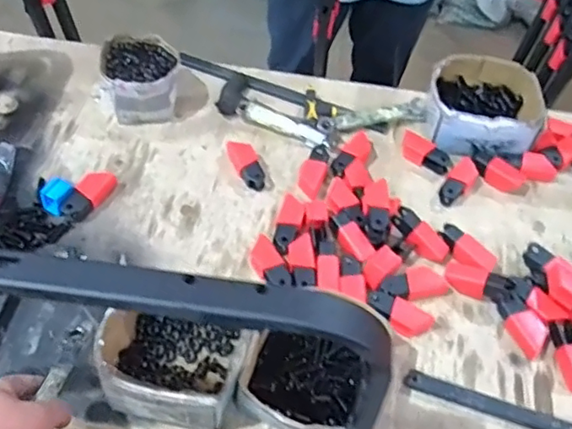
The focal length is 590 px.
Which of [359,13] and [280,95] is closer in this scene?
[280,95]

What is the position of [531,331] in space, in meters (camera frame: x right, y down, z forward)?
(0.316, 0.151, 0.761)

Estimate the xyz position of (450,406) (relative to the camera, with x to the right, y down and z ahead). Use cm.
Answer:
(19.7, 23.1, 70.8)

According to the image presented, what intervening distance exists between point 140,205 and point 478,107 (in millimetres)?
587

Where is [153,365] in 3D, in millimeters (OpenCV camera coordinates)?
(-157, 179, 699)

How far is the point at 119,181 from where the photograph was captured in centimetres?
87.1

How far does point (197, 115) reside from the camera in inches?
38.05

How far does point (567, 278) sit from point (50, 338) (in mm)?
666

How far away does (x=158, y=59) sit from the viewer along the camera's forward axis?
955mm

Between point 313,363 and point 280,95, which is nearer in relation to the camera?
point 313,363

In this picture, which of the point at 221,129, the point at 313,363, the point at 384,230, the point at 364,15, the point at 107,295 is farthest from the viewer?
the point at 364,15

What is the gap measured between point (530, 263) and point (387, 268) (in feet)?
0.700

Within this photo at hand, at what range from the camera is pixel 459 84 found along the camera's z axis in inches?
40.07

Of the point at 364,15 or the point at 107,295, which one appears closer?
the point at 107,295

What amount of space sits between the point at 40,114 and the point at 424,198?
627mm

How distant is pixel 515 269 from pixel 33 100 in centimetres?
80.0

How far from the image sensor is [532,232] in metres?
0.885

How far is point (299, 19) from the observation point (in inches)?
52.09

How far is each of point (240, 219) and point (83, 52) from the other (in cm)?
45.4

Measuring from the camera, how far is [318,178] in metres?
0.873

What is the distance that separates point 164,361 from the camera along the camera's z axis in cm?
70.8

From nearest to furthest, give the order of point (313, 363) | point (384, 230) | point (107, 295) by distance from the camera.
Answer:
point (107, 295) → point (313, 363) → point (384, 230)

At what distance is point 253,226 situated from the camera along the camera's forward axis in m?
0.843
